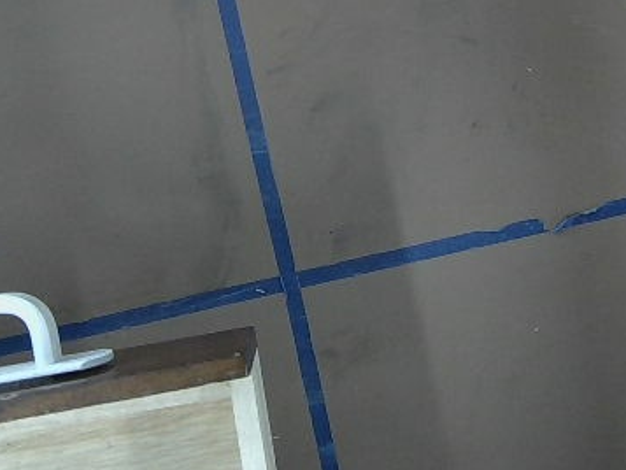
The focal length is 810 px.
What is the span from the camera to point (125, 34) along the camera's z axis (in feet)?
1.484

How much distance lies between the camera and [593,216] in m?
0.476

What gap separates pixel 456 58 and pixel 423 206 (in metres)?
0.088

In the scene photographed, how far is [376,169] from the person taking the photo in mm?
468

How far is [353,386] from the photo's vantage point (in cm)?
48.5

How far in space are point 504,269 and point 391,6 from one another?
16.8cm

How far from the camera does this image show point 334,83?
46.0 cm

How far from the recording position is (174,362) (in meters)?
0.306

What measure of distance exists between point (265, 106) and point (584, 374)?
25.1 centimetres

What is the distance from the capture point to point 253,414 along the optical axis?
0.318 meters

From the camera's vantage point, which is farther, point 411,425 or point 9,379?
point 411,425

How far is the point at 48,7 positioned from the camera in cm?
44.9

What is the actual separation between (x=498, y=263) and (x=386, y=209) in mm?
75

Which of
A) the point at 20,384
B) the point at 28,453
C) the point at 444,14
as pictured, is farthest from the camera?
the point at 444,14

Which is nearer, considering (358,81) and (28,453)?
(28,453)

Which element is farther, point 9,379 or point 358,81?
point 358,81

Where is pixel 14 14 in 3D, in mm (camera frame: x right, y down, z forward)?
(-162, -120, 449)

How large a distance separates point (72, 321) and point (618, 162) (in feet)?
1.087

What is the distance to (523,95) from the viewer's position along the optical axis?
1.525 feet

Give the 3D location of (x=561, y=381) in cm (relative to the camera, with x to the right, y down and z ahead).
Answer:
(15.2, 8.9, 48.9)

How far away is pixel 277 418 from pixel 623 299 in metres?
0.220

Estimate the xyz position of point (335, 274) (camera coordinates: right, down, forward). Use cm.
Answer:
(1.4, 2.3, 47.5)

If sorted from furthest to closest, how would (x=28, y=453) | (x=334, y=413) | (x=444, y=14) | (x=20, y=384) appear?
(x=334, y=413) → (x=444, y=14) → (x=28, y=453) → (x=20, y=384)
